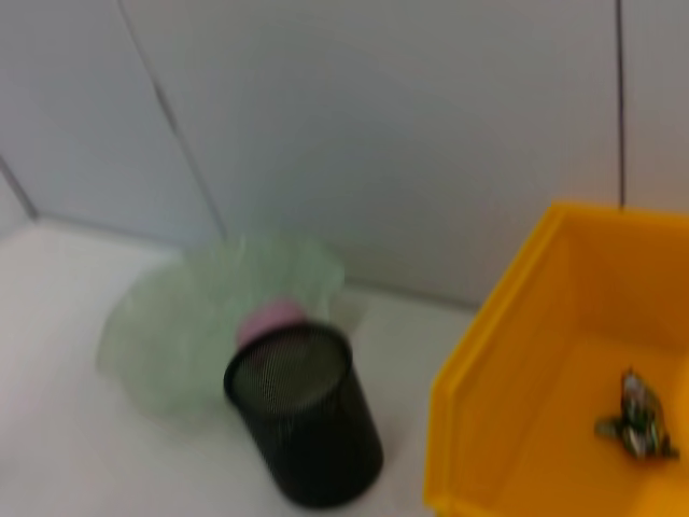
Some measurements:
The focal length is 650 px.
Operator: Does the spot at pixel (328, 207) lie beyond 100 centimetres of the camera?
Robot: nope
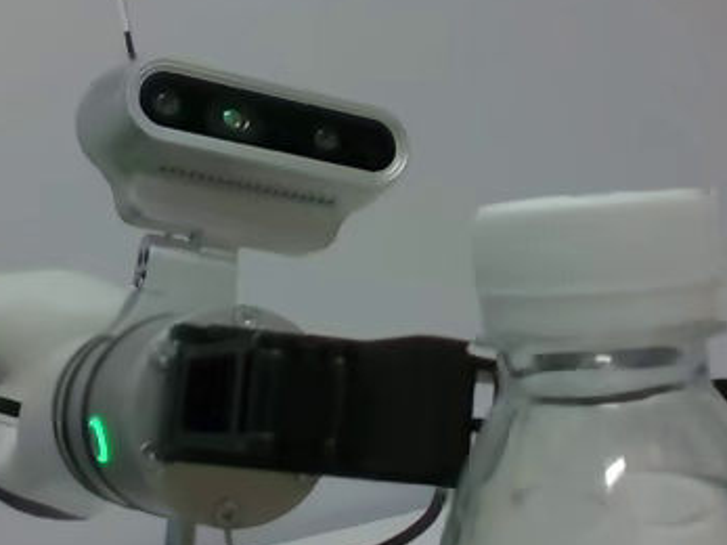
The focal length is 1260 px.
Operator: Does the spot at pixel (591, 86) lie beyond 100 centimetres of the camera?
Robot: nope
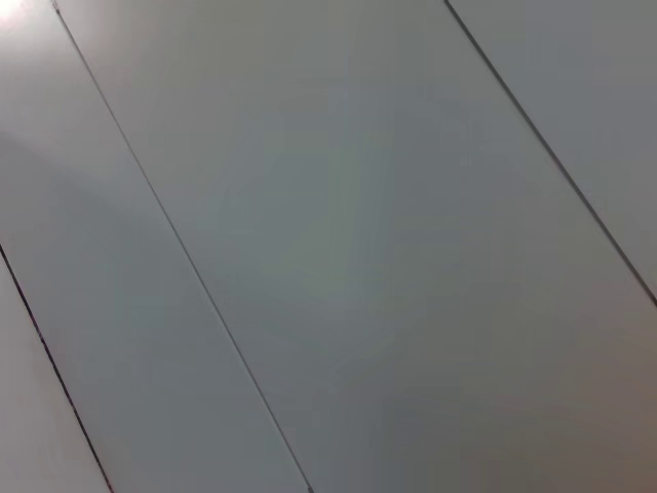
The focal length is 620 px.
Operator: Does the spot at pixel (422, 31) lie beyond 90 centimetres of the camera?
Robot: nope
